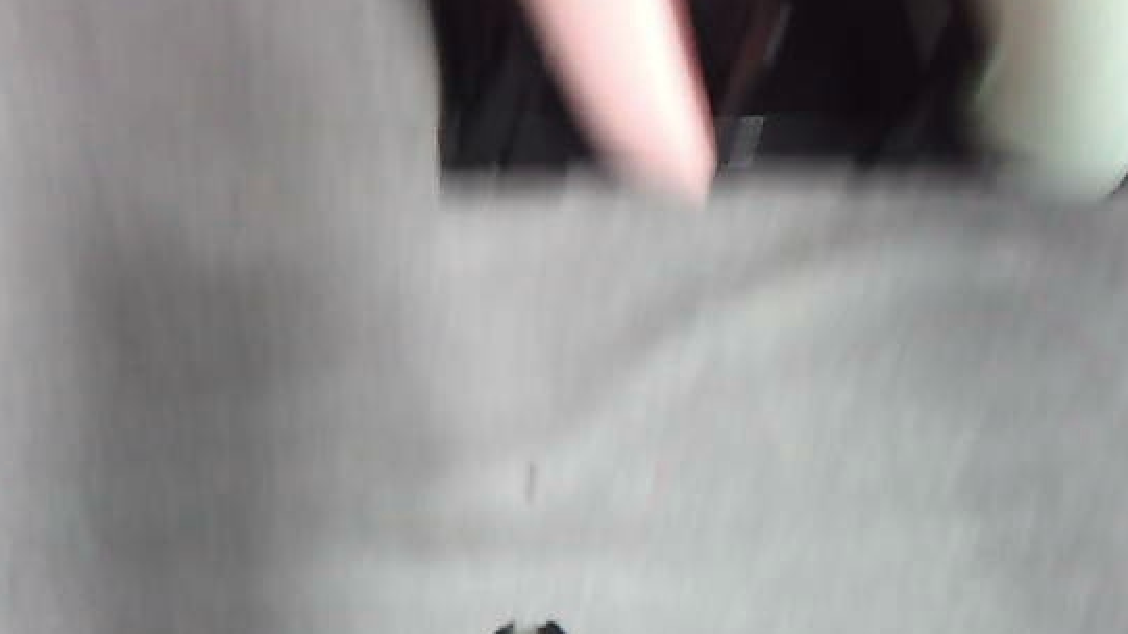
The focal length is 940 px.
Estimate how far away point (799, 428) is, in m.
0.327
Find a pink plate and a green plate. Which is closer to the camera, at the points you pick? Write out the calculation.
Pink plate: at (607, 42), depth ≈ 21.2 cm
Green plate: at (1076, 53), depth ≈ 24.7 cm
Depths: 21.2 < 24.7
Closer: pink plate
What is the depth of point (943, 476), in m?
0.340
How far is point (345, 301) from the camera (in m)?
0.289
